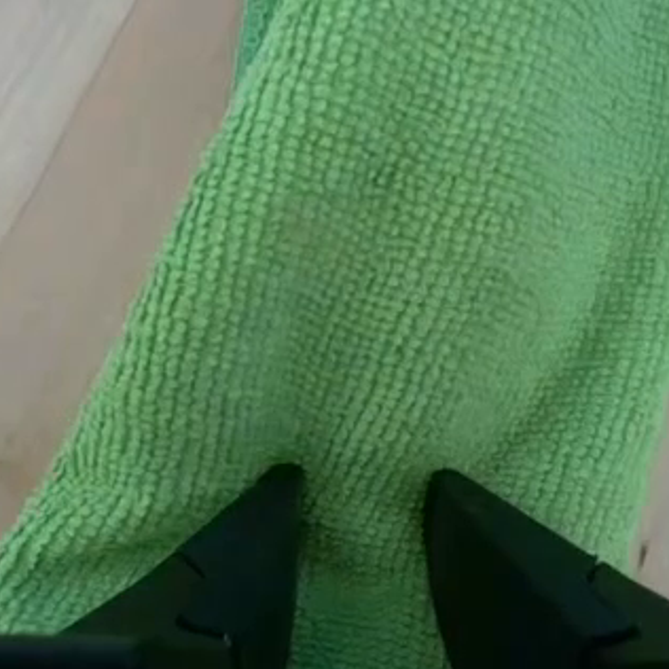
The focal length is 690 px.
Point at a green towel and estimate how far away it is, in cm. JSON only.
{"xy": [409, 316], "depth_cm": 9.9}
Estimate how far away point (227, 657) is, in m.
0.06
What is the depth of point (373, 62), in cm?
9.5
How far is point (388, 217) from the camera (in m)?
0.10
